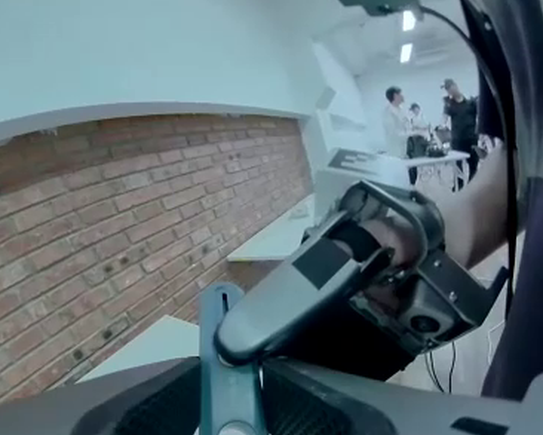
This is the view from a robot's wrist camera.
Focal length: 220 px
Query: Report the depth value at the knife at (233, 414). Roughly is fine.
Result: 8 cm.
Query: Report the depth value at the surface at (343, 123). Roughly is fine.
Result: 347 cm.
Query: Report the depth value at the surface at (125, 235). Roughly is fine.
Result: 61 cm.
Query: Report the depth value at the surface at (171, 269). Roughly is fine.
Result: 73 cm.
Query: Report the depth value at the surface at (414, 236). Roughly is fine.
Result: 12 cm.
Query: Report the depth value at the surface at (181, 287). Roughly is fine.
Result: 76 cm.
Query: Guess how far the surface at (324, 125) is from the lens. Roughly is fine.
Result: 199 cm.
